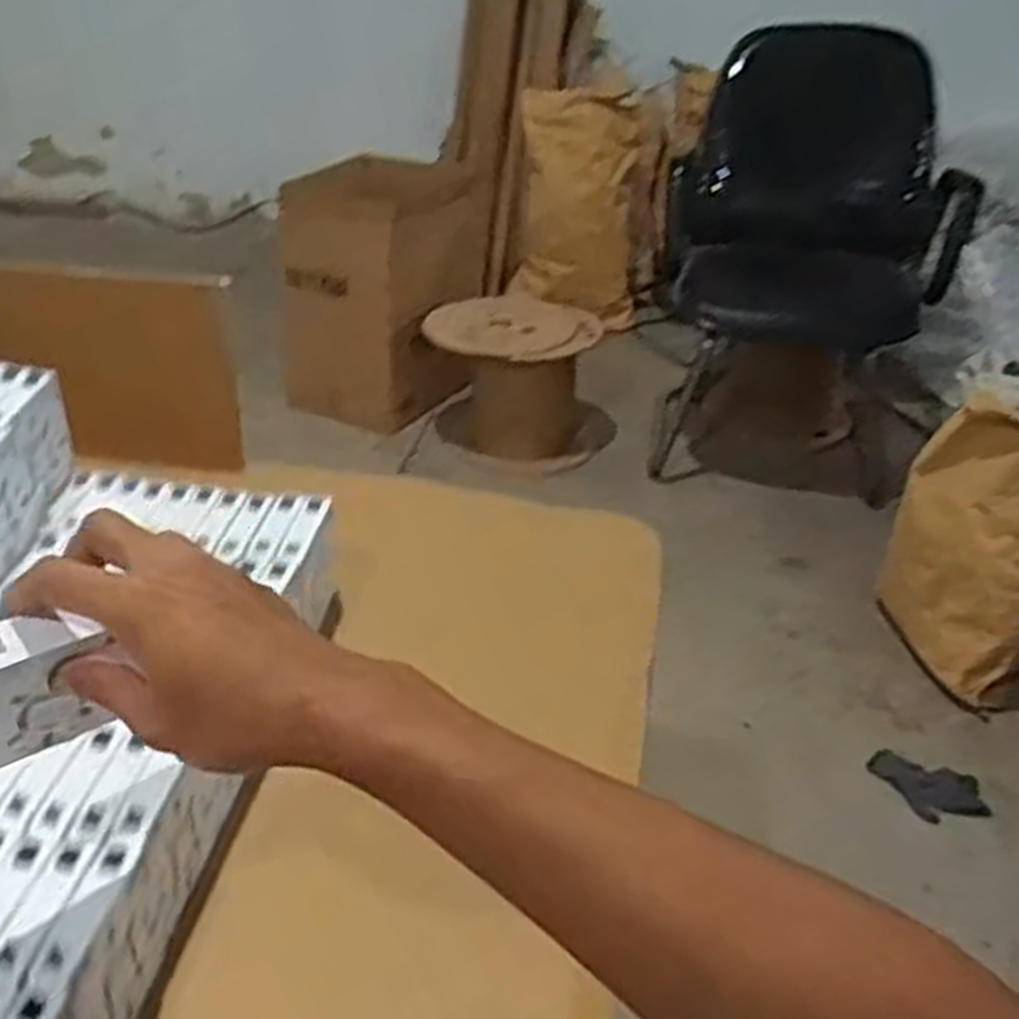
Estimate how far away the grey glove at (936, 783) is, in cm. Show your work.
Edges: (867, 770), (989, 808)
Actual size ≈ 19.1 cm
Apparent size = √((989 − 867)² + (808 − 770)²) = 128 px
Focal length ≈ 1100 px
Distance = focal length × actual size ÷ apparent size = 1100 × 19.1 ÷ 128 = 164.1 cm
